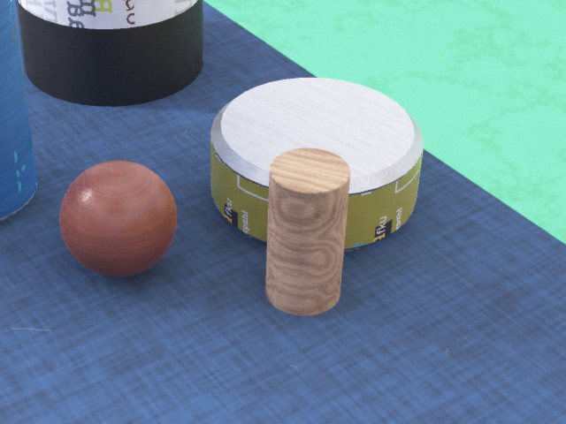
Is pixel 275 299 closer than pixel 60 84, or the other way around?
pixel 275 299

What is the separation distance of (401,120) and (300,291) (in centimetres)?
9.3

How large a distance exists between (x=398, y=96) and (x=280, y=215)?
1675 mm

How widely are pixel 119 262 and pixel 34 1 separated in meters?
0.160

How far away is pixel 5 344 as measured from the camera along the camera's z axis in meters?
0.370

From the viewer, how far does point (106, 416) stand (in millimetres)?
345

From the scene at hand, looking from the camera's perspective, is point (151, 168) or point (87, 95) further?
point (87, 95)

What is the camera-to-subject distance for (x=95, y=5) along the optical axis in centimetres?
46.9

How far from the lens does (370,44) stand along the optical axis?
2.177 metres

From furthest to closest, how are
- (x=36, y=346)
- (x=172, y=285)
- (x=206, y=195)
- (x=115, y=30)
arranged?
(x=115, y=30), (x=206, y=195), (x=172, y=285), (x=36, y=346)

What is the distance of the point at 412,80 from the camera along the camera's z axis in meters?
2.062

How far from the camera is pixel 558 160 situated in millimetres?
1853

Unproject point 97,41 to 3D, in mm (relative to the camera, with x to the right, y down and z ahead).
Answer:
(-83, -77, 479)

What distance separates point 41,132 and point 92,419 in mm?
177

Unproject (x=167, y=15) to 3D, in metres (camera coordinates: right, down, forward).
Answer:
(-0.052, -0.089, 0.485)

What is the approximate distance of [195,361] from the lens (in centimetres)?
36.6

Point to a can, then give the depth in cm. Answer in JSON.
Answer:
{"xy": [321, 124], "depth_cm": 42.7}

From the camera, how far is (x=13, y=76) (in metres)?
0.397
